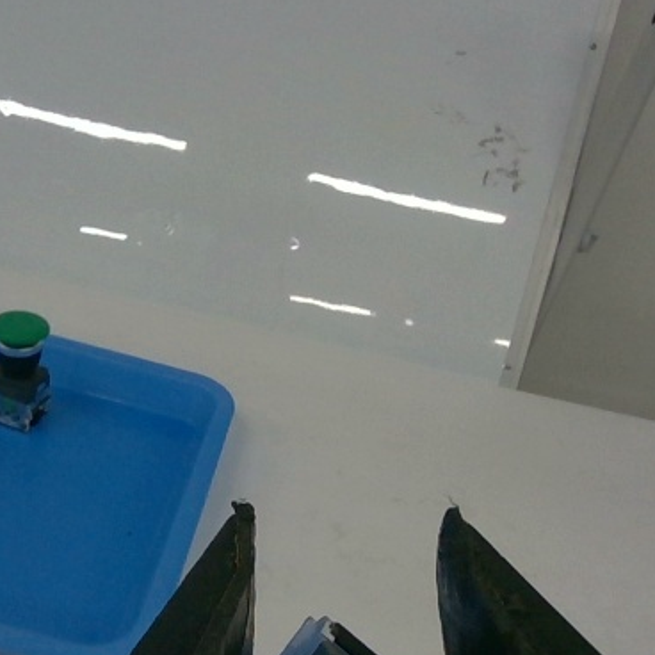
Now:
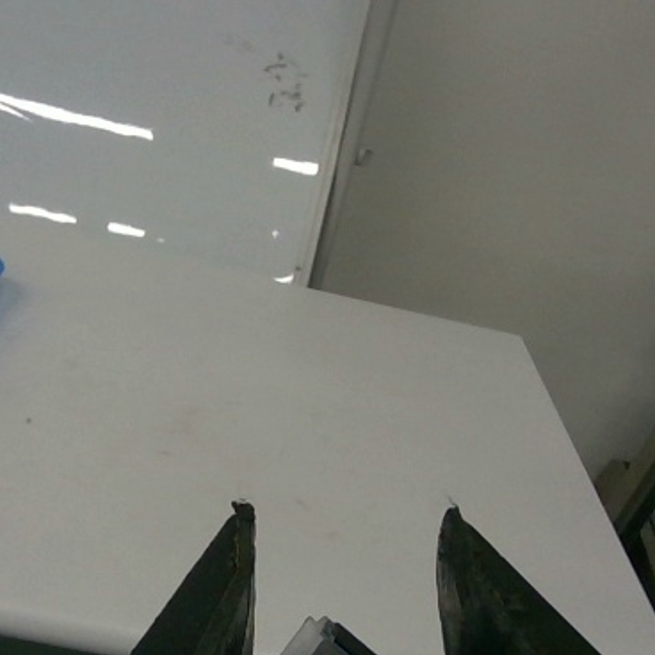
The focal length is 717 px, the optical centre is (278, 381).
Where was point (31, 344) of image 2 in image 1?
[283, 503]
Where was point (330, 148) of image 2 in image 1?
[550, 233]
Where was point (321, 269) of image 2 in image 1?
[534, 368]
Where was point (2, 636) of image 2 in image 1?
out of view
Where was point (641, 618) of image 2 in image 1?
out of view
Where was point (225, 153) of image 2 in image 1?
[430, 238]
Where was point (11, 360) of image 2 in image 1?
[272, 530]
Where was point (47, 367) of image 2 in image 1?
[314, 538]
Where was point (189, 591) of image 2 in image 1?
on the gripper
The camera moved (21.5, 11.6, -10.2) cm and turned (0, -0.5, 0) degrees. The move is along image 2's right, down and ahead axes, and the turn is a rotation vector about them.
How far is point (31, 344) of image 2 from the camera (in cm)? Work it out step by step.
Same point in image 1: (283, 503)
Lens distortion: small
Without the rotation = (283, 503) rotated by (0, 0.5, 0) degrees = (289, 503)
Shift in x = 289 - 31 = 258 px
Pixels from centre = 289 - 278 = 11 px
Depth = (focal length * move right - pixels from centre * move ahead) / shift = (717 * 21.5 - 11 * (-10.2)) / 258 = (15415.5 - (-112.2)) / 258 = 15527.7 / 258 = 60.2 cm
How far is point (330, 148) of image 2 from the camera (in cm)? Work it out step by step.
Same point in image 1: (550, 233)
Lens distortion: small
Without the rotation = (550, 233) rotated by (0, 0.5, 0) degrees = (557, 233)
Shift in x = 557 - 330 = 227 px
Pixels from centre = 557 - 278 = 279 px
Depth = (focal length * move right - pixels from centre * move ahead) / shift = (717 * 21.5 - 279 * (-10.2)) / 227 = (15415.5 - (-2845.8)) / 227 = 18261.3 / 227 = 80.4 cm
